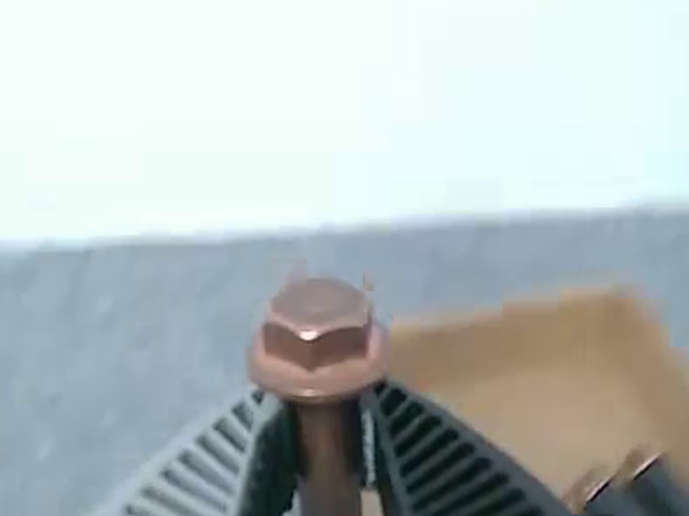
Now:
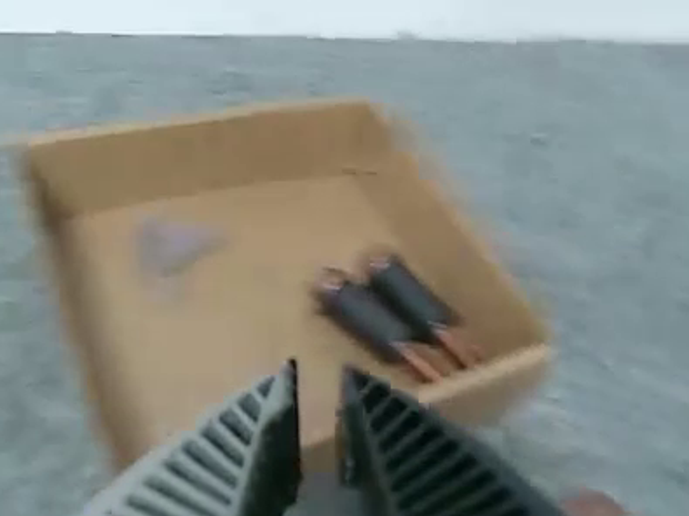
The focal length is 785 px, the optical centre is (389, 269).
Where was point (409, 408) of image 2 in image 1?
on the gripper
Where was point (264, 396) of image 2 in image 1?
on the gripper
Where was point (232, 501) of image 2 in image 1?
on the gripper
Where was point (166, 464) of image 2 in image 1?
on the gripper
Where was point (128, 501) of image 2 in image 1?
on the gripper
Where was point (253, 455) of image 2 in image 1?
on the gripper
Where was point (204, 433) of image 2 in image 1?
on the gripper
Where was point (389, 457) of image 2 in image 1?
on the gripper
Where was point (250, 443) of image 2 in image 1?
on the gripper
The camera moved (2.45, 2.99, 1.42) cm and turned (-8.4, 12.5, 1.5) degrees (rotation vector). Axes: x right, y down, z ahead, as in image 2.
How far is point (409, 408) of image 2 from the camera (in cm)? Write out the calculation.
Match in image 1: it moves with the camera, so can't triangulate
Estimated depth: about 11.2 cm
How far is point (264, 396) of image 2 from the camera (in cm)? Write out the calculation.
Match in image 1: it moves with the camera, so can't triangulate
Estimated depth: about 11.6 cm
